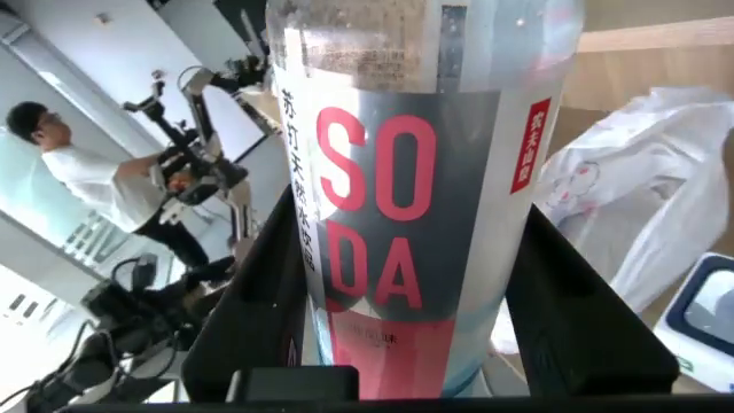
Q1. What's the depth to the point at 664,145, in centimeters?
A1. 40.7 centimeters

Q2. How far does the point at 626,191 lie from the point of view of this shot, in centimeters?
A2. 49.5 centimeters

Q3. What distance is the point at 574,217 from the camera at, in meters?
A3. 0.565 meters

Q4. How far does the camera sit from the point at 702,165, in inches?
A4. 16.5 inches

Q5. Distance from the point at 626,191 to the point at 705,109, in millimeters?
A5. 123 millimeters

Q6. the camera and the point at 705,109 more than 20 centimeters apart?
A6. yep

